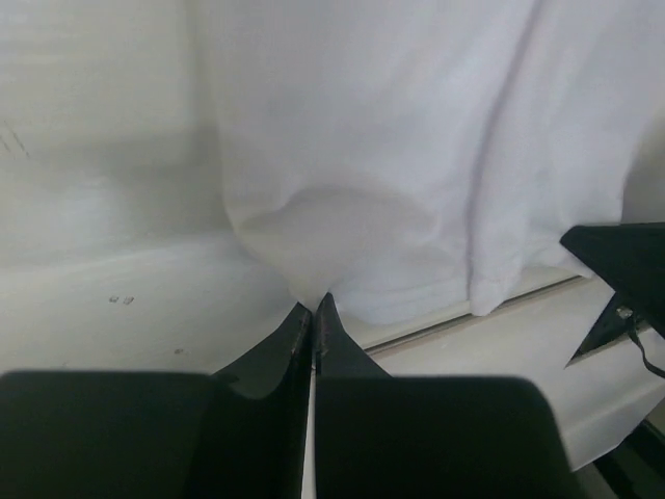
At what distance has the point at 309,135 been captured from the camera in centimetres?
14.8

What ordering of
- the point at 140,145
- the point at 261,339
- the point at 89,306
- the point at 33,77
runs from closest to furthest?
1. the point at 33,77
2. the point at 140,145
3. the point at 89,306
4. the point at 261,339

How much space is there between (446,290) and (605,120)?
0.119m

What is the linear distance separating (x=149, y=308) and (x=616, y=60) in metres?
0.234

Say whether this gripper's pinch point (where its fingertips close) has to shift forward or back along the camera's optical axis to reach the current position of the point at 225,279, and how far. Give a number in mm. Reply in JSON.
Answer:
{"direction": "forward", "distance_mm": 23}

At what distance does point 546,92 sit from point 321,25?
108 millimetres

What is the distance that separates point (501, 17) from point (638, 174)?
17.3cm

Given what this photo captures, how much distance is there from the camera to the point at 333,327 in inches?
4.17

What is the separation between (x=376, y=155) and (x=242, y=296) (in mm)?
84

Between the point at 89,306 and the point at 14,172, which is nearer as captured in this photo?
the point at 14,172

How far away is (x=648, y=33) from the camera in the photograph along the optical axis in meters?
0.184

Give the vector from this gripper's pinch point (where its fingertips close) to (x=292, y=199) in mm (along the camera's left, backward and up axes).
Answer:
(10, -11, 38)

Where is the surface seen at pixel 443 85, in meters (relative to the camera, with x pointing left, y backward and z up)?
(-0.043, -0.159, 0.065)

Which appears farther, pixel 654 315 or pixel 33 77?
pixel 654 315

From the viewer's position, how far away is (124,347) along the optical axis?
0.562 ft

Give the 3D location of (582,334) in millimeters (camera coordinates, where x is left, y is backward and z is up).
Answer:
(-228, -370, -74)

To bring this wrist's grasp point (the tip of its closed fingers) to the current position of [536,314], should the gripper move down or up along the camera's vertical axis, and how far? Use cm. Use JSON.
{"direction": "down", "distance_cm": 2.9}

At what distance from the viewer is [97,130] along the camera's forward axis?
0.394ft

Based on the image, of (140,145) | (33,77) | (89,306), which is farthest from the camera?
(89,306)

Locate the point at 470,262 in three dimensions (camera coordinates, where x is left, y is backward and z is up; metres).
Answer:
(-0.077, -0.227, -0.005)

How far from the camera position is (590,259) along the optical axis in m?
0.237

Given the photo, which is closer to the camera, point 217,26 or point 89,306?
point 217,26

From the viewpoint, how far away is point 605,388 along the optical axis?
51.4 centimetres

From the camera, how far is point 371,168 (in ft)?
0.548

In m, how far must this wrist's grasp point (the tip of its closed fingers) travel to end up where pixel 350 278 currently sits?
0.046

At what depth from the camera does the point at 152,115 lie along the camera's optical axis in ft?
0.406

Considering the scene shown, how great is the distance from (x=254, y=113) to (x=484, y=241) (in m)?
0.141
